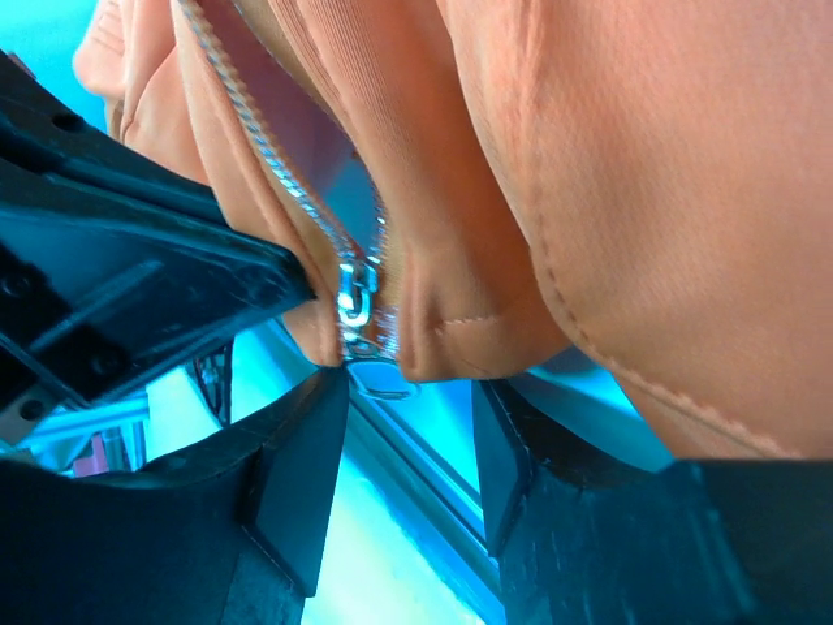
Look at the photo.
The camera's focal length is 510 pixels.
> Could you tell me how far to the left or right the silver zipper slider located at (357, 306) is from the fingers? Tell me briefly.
That's 1.0 cm left.
